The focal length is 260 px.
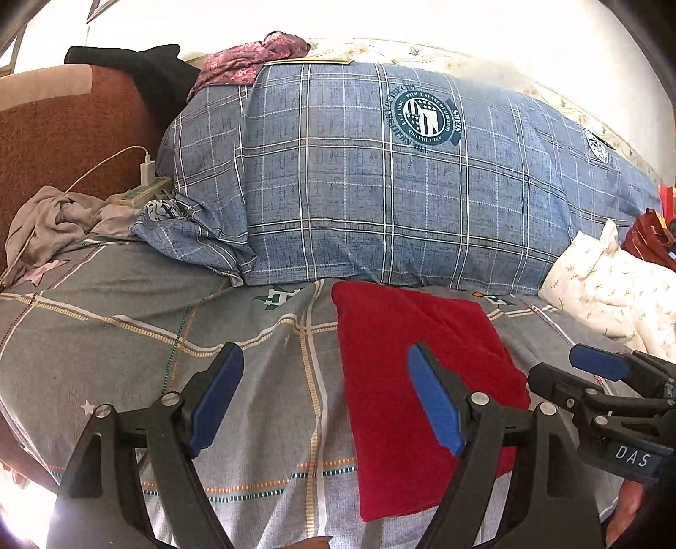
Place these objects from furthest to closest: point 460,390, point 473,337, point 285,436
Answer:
point 473,337 > point 285,436 > point 460,390

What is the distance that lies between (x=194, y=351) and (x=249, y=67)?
545mm

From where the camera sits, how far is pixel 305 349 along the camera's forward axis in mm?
306

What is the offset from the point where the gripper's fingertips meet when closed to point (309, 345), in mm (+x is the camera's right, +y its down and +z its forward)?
(-21, 49, 182)

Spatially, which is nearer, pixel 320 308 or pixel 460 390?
pixel 460 390

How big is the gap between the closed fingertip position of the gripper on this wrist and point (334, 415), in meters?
0.131

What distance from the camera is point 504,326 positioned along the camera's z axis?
0.321 m

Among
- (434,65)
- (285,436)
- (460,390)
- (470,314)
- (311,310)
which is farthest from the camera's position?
(434,65)

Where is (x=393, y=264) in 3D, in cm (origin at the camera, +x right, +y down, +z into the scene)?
(11.5, -2.1, 43.9)

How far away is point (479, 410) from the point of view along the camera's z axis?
62mm

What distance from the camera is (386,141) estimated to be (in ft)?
1.320

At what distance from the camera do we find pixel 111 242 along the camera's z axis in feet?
0.942

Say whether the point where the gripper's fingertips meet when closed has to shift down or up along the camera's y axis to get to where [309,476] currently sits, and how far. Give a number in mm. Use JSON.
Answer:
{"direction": "down", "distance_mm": 127}

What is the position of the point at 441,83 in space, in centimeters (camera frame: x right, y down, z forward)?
(22.8, -38.2, 37.7)

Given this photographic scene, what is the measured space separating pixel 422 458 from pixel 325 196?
0.389 m

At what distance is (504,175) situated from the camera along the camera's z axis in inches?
15.47

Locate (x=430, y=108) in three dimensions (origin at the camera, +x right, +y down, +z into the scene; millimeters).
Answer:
(191, -310, 383)

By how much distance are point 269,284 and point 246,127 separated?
29.4 centimetres

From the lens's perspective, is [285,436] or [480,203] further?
[480,203]

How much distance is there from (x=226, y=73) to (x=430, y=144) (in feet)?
1.448

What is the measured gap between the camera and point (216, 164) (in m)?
0.419

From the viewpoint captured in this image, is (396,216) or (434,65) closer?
(396,216)

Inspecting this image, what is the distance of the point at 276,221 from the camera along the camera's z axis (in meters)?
0.435

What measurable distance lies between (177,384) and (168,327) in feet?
0.236

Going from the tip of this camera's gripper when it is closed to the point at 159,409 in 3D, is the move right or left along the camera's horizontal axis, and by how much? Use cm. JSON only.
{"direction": "left", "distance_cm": 5.2}

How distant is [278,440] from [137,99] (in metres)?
0.701

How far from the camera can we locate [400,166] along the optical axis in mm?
408
